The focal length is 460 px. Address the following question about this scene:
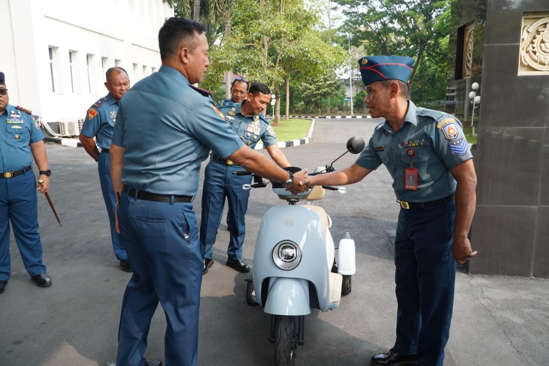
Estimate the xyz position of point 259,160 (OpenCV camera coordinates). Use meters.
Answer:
(-0.09, -0.13, 2.62)

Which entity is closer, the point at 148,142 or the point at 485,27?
the point at 148,142

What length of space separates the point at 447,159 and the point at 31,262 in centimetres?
375

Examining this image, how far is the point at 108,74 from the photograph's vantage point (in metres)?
4.50

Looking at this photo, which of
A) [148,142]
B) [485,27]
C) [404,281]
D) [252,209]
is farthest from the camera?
[252,209]

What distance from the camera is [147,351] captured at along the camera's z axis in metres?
3.14

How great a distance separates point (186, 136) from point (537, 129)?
10.7ft

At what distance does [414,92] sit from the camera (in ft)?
134

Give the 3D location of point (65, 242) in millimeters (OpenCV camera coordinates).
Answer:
(-2558, 728, 5598)

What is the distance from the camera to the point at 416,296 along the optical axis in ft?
9.52

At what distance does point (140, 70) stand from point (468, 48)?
23.1m

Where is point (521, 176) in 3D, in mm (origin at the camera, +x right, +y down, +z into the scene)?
(2240, -56, 4137)

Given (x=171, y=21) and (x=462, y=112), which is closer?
(x=171, y=21)

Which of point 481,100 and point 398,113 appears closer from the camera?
point 398,113

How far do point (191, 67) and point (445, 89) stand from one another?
13.0 ft

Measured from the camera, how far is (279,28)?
20578mm

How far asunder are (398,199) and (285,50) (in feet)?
64.9

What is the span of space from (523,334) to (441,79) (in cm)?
3642

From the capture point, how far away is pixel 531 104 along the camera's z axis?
403 cm

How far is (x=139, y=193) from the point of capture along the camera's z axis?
7.95 ft

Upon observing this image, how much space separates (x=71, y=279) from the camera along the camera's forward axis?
4.45m

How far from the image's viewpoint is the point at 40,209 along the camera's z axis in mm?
7152

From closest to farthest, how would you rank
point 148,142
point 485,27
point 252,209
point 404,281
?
point 148,142
point 404,281
point 485,27
point 252,209
